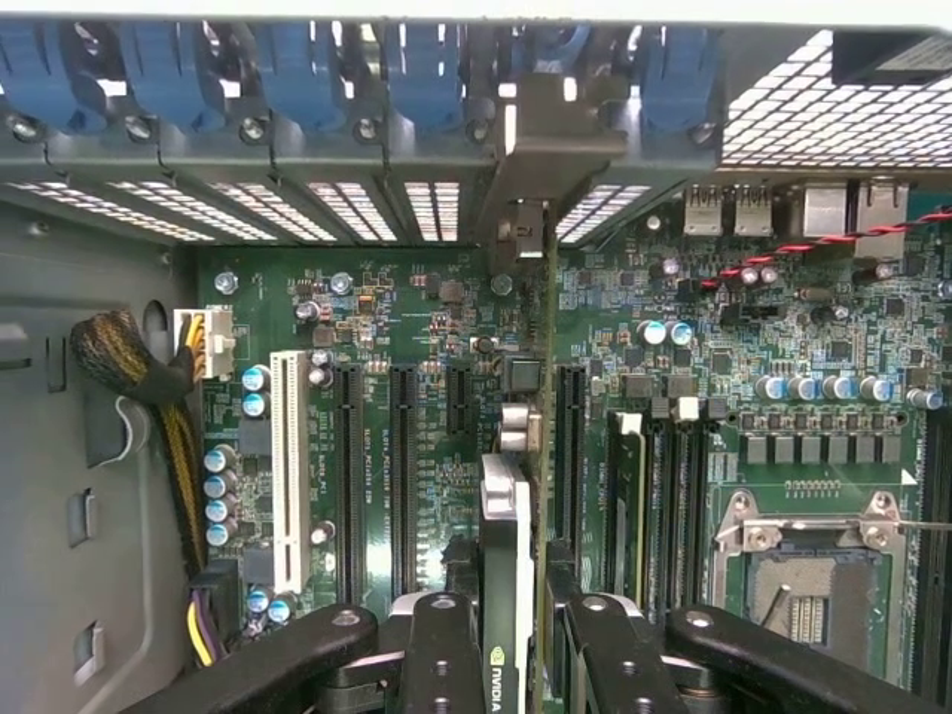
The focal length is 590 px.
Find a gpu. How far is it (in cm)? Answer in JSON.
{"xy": [506, 594], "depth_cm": 13.5}
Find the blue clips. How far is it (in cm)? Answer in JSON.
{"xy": [296, 75], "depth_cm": 9.2}
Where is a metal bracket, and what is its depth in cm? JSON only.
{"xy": [525, 162], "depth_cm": 10.5}
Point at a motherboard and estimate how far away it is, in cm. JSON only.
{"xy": [417, 296], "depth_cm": 21.7}
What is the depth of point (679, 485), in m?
0.22
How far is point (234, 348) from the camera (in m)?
0.21
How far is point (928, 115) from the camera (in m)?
0.14
